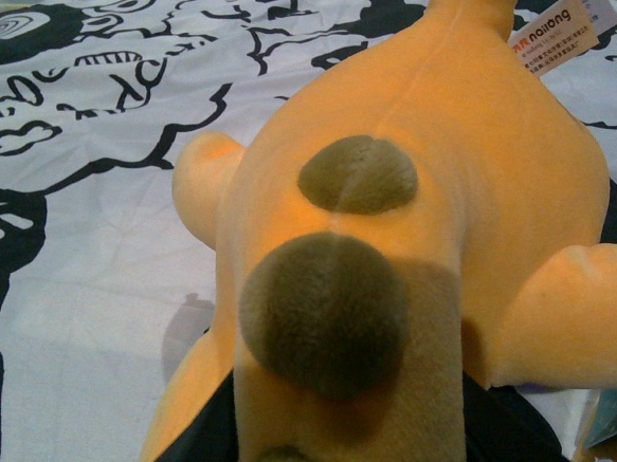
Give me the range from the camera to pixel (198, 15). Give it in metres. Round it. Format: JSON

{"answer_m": 0.62}

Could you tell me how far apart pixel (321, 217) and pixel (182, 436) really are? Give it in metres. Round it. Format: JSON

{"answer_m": 0.04}

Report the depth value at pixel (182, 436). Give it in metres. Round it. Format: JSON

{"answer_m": 0.06}

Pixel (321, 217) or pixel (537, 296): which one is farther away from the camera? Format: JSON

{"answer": "pixel (537, 296)"}

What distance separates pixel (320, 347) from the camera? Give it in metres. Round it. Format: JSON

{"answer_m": 0.06}

